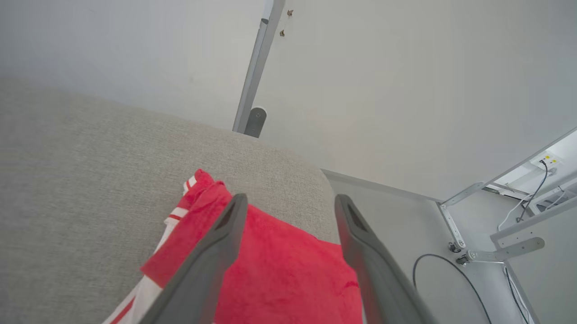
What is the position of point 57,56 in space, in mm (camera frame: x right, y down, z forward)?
(-429, -228, 386)

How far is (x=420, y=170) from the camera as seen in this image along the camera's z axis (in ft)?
2.543

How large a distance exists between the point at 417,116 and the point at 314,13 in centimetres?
39.0

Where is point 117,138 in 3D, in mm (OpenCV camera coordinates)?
(-199, -48, 254)

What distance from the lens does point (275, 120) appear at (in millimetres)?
591

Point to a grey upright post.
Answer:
(255, 81)

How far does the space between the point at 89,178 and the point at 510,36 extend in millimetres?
796

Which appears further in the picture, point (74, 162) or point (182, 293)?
point (74, 162)

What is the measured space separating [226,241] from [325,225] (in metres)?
0.227

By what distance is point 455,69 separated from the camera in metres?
0.515

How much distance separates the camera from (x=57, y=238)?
16.7 centimetres

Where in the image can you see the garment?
[279,265]

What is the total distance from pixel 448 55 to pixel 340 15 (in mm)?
275

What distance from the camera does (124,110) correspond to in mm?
291

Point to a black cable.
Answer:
[456,267]

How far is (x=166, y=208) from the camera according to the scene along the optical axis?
0.219 meters

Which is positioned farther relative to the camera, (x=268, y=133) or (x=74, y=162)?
(x=268, y=133)

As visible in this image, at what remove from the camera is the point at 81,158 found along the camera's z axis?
0.218 meters

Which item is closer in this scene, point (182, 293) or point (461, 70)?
point (182, 293)

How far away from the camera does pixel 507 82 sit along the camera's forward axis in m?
0.542
